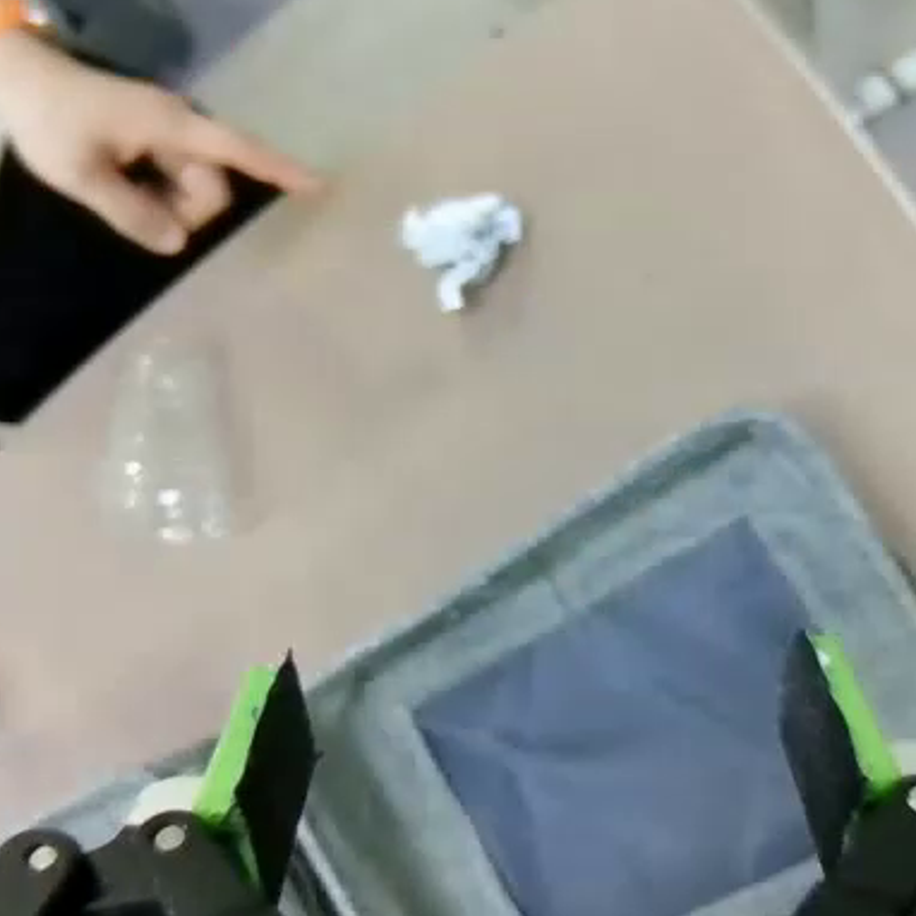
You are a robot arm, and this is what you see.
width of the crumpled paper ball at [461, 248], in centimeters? 5.8
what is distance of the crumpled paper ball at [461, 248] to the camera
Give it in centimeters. 44.6
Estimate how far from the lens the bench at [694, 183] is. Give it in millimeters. 430
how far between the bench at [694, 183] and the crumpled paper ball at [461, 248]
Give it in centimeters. 12.5
